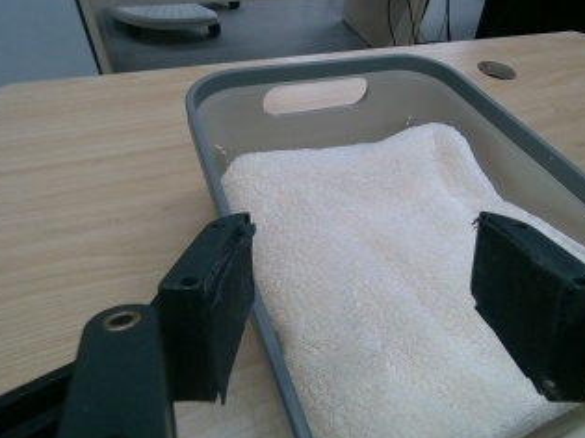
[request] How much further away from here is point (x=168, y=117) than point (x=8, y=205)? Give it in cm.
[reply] 8.3 cm
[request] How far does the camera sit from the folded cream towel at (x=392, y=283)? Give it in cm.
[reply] 18.8 cm
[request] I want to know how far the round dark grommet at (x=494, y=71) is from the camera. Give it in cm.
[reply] 48.7 cm
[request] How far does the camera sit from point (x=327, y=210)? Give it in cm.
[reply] 21.4 cm
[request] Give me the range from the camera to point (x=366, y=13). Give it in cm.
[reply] 176.5 cm
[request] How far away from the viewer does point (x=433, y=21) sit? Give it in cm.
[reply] 166.1 cm
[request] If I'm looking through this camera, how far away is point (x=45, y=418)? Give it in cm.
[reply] 6.4 cm
